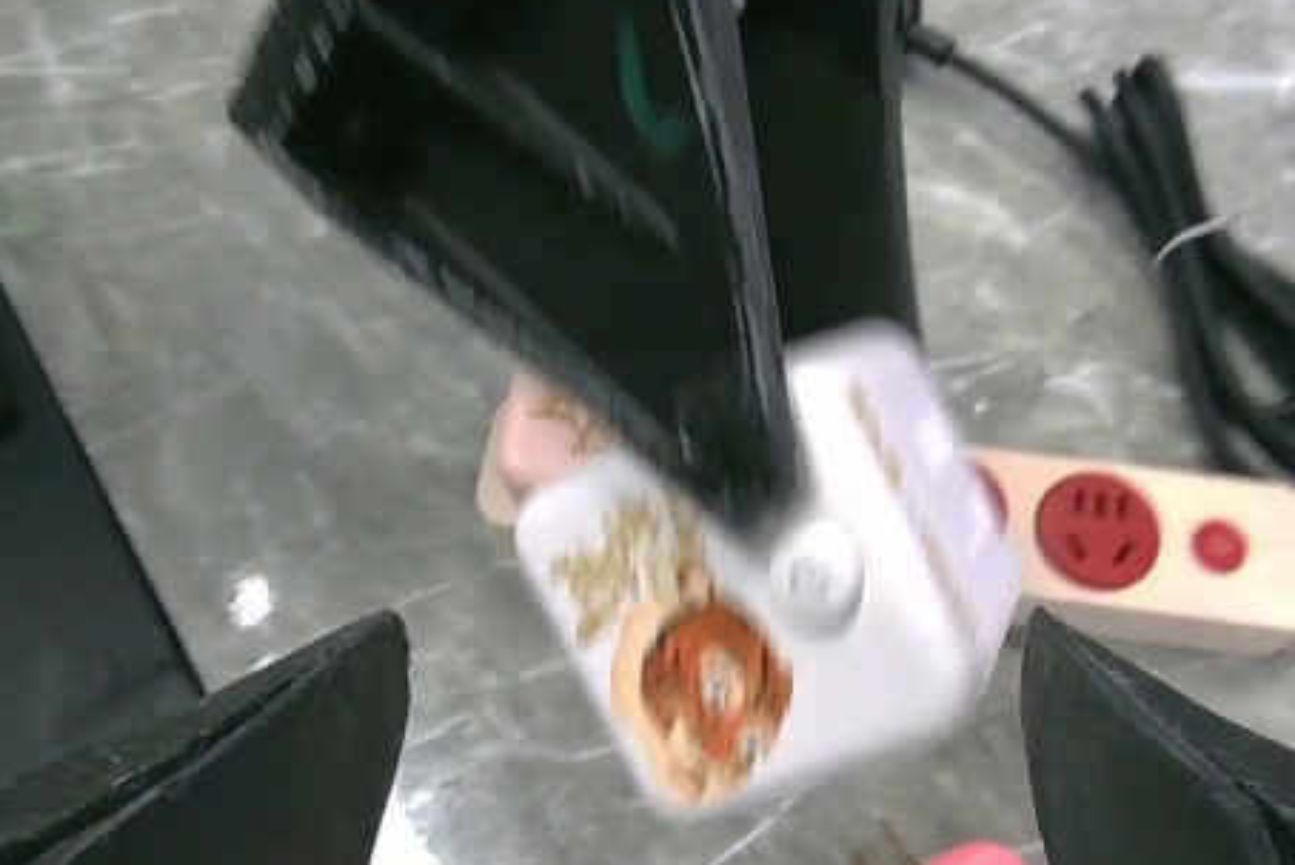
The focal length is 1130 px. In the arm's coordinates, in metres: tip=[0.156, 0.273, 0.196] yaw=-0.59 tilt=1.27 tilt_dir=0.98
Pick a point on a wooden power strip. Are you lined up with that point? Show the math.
Wooden power strip: at (1148, 540)
Spot straight below the gripper: (709, 662)
Error right in the image ~ 0.117 m
Error up in the image ~ 0.075 m
Image right, in the arm's axes = (cos(yaw), sin(yaw)) = (cos(-0.59), sin(-0.59)) = (0.831, -0.556)
Image up, in the arm's axes = (-sin(yaw), cos(yaw)) = (0.556, 0.831)
Move = error right * image right + error up * image up = 0.117 * (0.831, -0.556) + 0.075 * (0.556, 0.831) = (0.139, -0.003) m
Goal = tip + move = (0.156, 0.273) + (0.139, -0.003) = (0.295, 0.270) m
Distance to move = sqrt(0.139**2 + (-0.003)**2) = 0.139 m
Lined up (within 0.02 m)? 0.139 >= 0.02, so no
